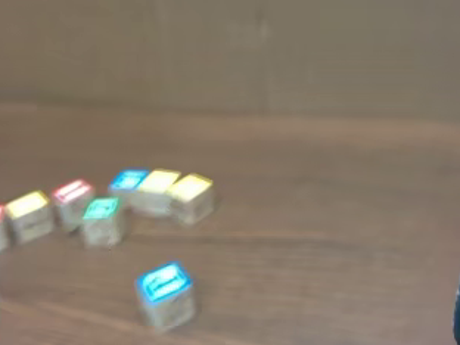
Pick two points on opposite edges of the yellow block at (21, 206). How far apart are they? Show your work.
Actual size ≈ 3.6 cm
Edges: (7, 212), (45, 197)
Apparent size = √((45 − 7)² + (212 − 197)²) = 41 px
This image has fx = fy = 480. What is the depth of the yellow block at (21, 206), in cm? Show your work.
Distance from the camera = focal length × actual size / apparent size = 480 × 3.6 / 41 = 42.1 cm
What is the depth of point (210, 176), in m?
0.52
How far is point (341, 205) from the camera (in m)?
0.45
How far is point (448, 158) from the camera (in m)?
0.51
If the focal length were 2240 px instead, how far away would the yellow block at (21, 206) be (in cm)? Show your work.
Distance from the camera = focal length × actual size / apparent size = 2240 × 3.6 / 41 = 196.7 cm
